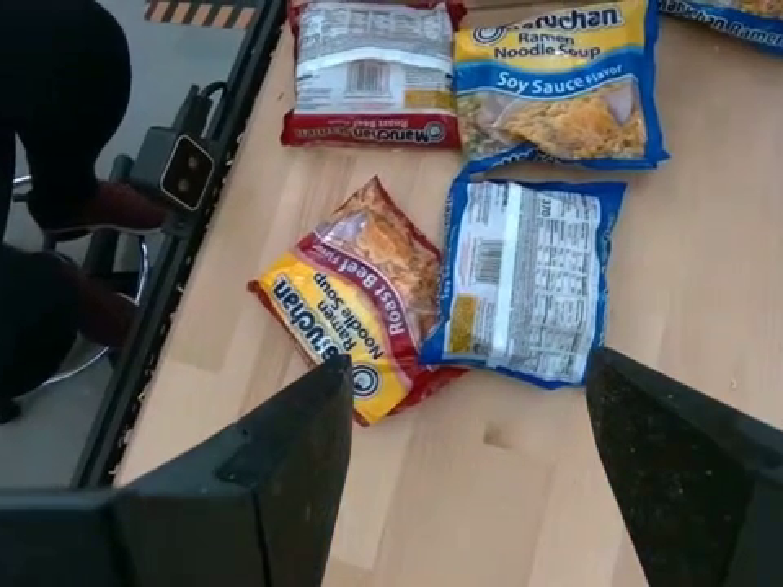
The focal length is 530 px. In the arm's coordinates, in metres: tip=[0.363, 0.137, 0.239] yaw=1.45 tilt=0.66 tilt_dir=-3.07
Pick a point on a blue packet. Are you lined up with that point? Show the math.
Blue packet: pixel (524, 278)
Spot straight below the gripper: (489, 429)
Gap right in the image ≈ 0.025 m
Gap up in the image ≈ 0.088 m
Image right, in the arm's axes = (cos(yaw), sin(yaw)) = (cos(1.45), sin(1.45)) = (0.121, 0.993)
Image up, in the arm's axes = (-sin(yaw), cos(yaw)) = (-0.993, 0.121)
Move = gap right × image right + gap up × image up = 0.025 × (0.121, 0.993) + 0.088 × (-0.993, 0.121) = (-0.084, 0.035) m
Target = tip + move = (0.363, 0.137) + (-0.084, 0.035) = (0.279, 0.172) m
Distance to move = √((-0.084)² + 0.035²) = 0.091 m
Lined up (within 0.02 m)? 0.091 ≥ 0.02, so no
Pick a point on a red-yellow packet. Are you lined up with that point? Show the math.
Red-yellow packet: pixel (354, 310)
Spot straight below the gripper: (489, 429)
Gap right in the image ≈ -0.079 m
Gap up in the image ≈ 0.071 m
Image right, in the arm's axes = (cos(yaw), sin(yaw)) = (cos(1.45), sin(1.45)) = (0.121, 0.993)
Image up, in the arm's axes = (-sin(yaw), cos(yaw)) = (-0.993, 0.121)
Move = gap right × image right + gap up × image up = -0.079 × (0.121, 0.993) + 0.071 × (-0.993, 0.121) = (-0.080, -0.070) m
Target = tip + move = (0.363, 0.137) + (-0.080, -0.070) = (0.283, 0.067) m
Distance to move = √((-0.080)² + (-0.070)²) = 0.106 m
Lined up (within 0.02 m)? 0.106 ≥ 0.02, so no
